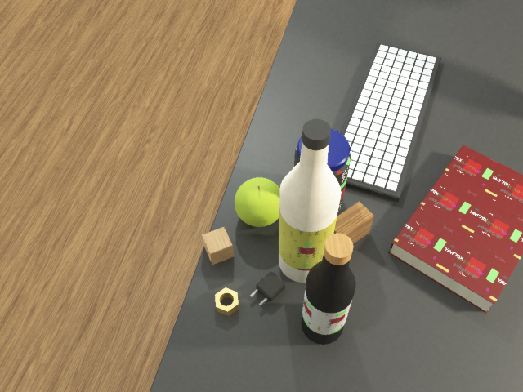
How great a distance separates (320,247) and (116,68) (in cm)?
155.3

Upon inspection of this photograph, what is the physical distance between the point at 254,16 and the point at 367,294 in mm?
1659

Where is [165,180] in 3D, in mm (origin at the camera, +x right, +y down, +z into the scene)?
(-311, -52, 1717)

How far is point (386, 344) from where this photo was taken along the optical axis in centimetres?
73.8

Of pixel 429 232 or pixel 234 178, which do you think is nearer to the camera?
pixel 429 232

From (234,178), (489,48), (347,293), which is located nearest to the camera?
(347,293)

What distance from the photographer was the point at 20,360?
4.576ft

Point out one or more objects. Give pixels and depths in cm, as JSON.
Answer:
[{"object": "block", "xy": [355, 222], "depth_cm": 79.2}, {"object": "charger", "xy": [269, 287], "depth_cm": 76.9}]

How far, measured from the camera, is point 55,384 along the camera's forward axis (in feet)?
4.46

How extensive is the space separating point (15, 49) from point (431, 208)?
1.86 m

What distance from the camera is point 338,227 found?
0.79m

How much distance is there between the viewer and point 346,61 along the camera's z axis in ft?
3.48

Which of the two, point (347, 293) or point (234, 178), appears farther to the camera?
point (234, 178)

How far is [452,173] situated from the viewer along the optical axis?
86.0 centimetres

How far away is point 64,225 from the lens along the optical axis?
1.63 m

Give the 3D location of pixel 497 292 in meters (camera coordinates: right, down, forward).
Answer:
(0.330, 0.135, 0.743)

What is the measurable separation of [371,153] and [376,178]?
52 mm

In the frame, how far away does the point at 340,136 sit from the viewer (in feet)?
2.51
